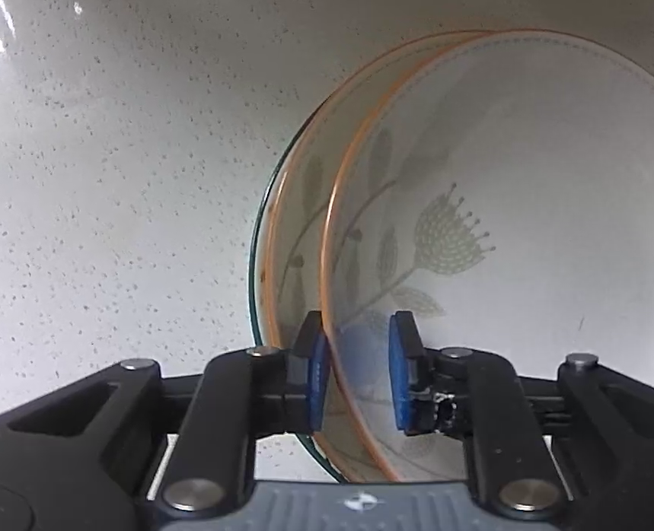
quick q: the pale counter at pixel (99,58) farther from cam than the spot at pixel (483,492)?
yes

